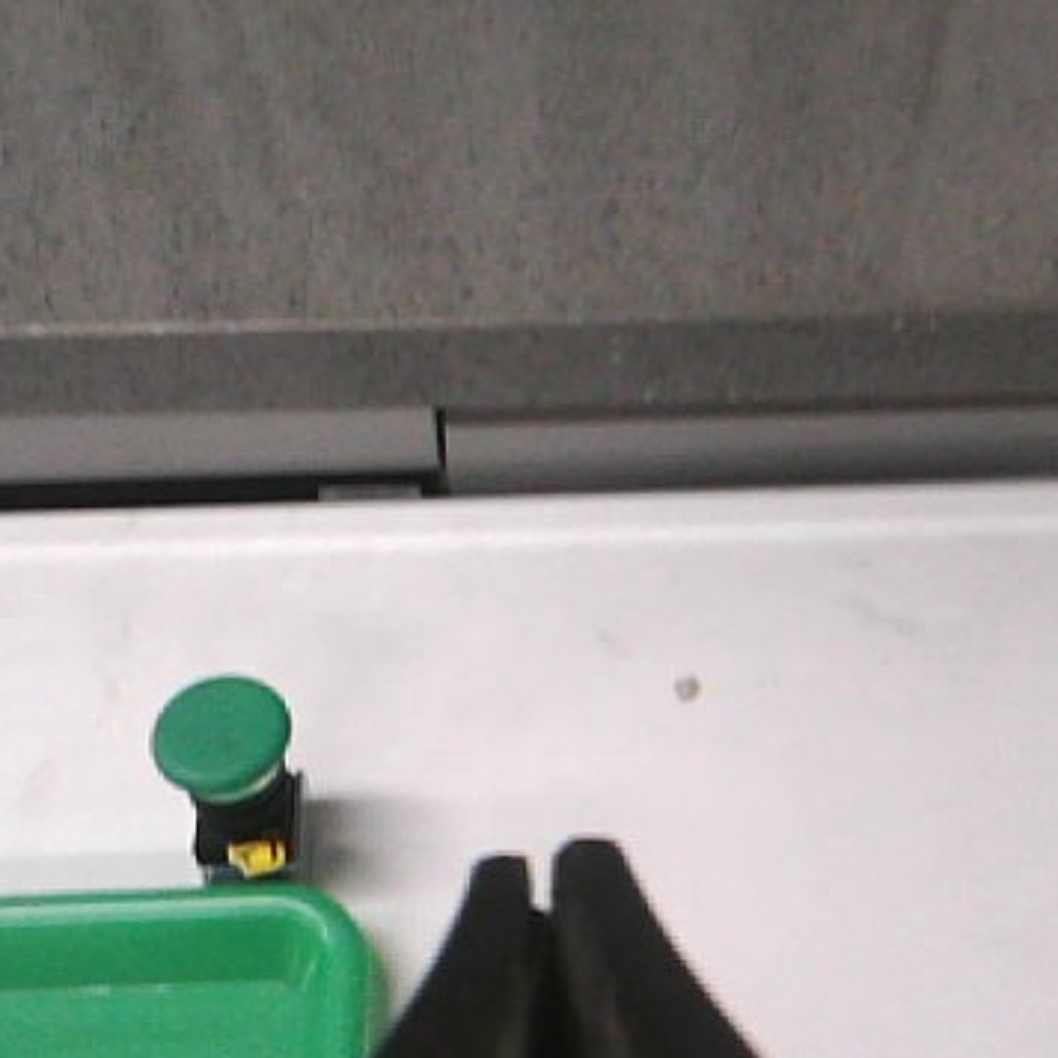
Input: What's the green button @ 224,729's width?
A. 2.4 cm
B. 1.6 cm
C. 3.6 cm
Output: C.
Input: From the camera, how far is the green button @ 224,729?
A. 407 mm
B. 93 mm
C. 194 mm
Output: A.
